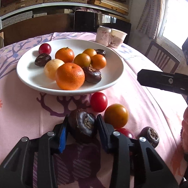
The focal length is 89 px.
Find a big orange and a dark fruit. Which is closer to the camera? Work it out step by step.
Big orange: at (70, 76), depth ≈ 12.1 cm
Dark fruit: at (83, 124), depth ≈ 9.8 cm
Depths: 9.8 < 12.1
Answer: dark fruit
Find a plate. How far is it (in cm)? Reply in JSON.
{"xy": [29, 75], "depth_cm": 16.1}
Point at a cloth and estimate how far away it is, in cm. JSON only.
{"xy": [12, 115], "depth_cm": 11.3}
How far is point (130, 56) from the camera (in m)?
0.304
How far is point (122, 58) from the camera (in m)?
0.280
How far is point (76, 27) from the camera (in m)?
0.811
